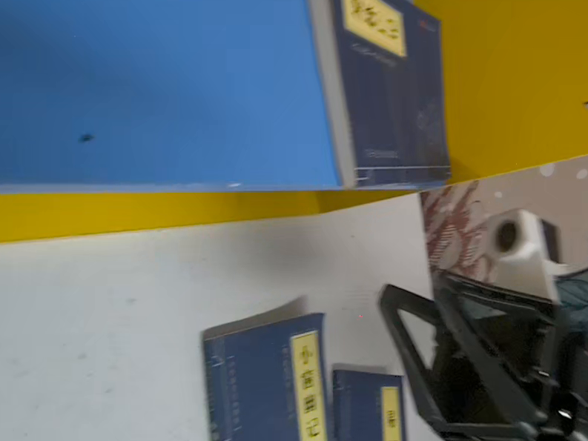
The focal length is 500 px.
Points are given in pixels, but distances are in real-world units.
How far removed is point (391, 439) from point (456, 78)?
362 millimetres

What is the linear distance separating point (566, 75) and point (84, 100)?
358 mm

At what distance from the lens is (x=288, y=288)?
46.7 cm

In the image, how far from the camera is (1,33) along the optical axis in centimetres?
14.3

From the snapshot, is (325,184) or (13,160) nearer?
(13,160)

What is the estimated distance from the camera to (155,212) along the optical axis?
0.346 metres

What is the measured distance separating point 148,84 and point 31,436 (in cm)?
19.0

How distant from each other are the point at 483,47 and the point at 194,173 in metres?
0.316

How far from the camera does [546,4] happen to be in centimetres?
37.6

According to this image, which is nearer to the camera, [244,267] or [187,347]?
[187,347]

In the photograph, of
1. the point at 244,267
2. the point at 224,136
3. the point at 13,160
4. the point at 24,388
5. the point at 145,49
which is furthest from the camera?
the point at 244,267

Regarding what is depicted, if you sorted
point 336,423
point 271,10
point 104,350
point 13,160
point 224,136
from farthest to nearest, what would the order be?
1. point 336,423
2. point 104,350
3. point 271,10
4. point 224,136
5. point 13,160

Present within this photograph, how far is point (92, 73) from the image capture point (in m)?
0.163

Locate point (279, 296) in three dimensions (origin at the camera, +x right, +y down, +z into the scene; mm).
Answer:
(-10, 62, 455)

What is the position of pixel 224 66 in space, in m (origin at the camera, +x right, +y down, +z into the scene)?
(-0.027, -0.061, 0.214)

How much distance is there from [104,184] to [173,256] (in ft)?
0.691

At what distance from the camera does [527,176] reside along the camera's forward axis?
73.4cm

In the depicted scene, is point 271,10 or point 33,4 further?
point 271,10

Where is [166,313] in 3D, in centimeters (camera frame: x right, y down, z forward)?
(-8.2, 5.7, 35.4)

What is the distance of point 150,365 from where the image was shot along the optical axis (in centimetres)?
33.9

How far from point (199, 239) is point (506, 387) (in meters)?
0.237

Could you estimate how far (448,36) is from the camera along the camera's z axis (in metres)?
0.422

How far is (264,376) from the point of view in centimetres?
40.4
